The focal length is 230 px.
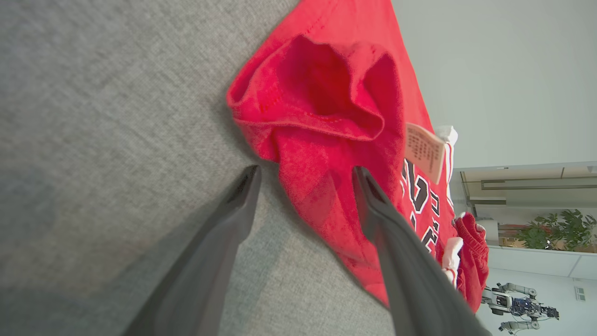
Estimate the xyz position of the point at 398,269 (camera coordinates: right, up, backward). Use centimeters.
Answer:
(2.8, -3.0, -6.4)

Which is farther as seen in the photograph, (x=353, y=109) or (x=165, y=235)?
(x=353, y=109)

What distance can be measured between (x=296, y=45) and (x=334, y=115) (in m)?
0.033

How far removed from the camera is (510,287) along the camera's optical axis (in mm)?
2264

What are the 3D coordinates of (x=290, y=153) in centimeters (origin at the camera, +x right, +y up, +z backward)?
(-0.3, 0.3, -9.5)

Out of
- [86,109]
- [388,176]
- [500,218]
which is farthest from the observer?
[500,218]

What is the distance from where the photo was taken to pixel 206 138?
0.260ft

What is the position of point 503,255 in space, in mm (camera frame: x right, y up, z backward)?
(2372, -1089, -2542)

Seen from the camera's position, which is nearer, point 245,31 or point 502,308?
point 245,31

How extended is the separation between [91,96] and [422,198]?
0.846 ft

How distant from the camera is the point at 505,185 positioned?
9.813 feet

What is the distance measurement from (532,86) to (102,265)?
2.733 feet

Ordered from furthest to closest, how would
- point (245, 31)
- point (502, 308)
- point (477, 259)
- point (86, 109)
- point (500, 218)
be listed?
point (500, 218) → point (502, 308) → point (477, 259) → point (245, 31) → point (86, 109)

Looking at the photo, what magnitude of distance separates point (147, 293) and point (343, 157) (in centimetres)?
9.2

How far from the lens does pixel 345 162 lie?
4.42 inches

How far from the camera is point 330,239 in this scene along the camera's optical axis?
114 millimetres

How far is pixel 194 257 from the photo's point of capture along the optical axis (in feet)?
0.203

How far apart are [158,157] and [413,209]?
0.210 metres

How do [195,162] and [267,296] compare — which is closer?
[195,162]

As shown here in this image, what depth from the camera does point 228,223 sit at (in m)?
0.072

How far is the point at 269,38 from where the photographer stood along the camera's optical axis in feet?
0.317

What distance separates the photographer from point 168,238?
0.237 ft

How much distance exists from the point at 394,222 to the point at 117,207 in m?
0.084
